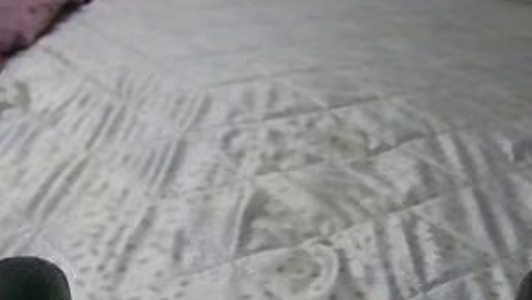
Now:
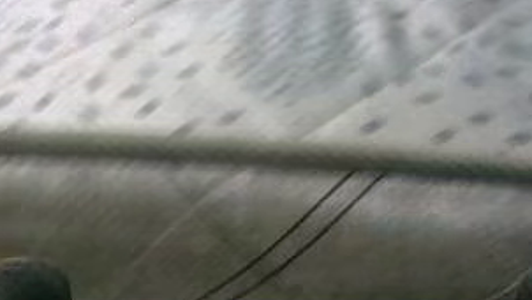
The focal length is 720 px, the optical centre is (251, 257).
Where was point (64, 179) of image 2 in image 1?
out of view
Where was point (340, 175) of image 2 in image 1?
out of view
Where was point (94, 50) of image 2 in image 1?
out of view
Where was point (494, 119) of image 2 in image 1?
out of view
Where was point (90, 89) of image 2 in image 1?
out of view
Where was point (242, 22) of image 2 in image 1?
out of view
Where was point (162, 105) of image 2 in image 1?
out of view
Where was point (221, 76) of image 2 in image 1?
out of view
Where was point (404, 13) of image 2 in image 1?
out of view
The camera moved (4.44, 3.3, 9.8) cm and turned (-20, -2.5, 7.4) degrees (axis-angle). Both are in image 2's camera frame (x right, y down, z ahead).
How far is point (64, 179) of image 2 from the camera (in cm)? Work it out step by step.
Match in image 1: out of view, so can't triangulate
Estimated depth ≈ 26.2 cm
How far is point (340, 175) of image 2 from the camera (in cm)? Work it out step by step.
Match in image 1: out of view, so can't triangulate
Estimated depth ≈ 26.2 cm
